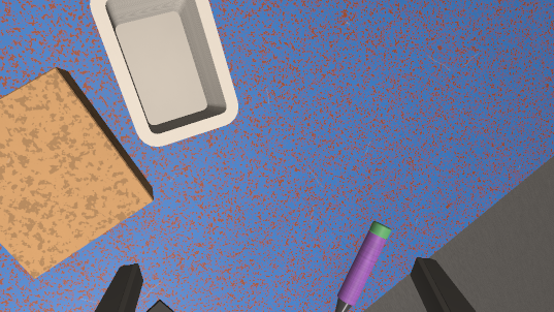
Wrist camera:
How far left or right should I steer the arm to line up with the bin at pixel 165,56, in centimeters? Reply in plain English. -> For the bin at pixel 165,56: 7.3 cm left.
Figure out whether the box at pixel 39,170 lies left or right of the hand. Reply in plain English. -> Left, no doubt.
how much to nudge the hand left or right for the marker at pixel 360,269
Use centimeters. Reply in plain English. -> My estimate is 9.8 cm right.
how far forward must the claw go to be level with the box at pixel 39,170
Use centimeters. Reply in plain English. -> About 9.5 cm along the axis.
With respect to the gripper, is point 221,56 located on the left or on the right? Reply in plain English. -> Left, that's it.
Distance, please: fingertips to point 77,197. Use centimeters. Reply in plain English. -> About 16.0 cm straight-line.
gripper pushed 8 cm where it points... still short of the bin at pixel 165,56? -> yep
